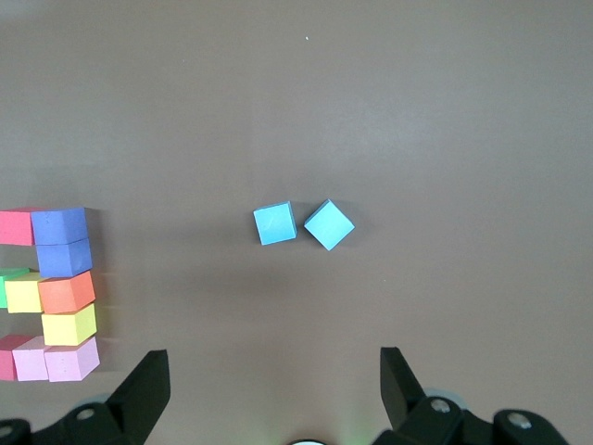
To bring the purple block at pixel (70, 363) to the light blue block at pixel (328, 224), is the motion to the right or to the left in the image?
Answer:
right
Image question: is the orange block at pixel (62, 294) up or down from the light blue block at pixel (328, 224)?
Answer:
down
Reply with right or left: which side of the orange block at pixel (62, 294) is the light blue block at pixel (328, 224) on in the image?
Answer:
right
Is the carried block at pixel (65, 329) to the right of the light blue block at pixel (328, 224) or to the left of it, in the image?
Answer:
left
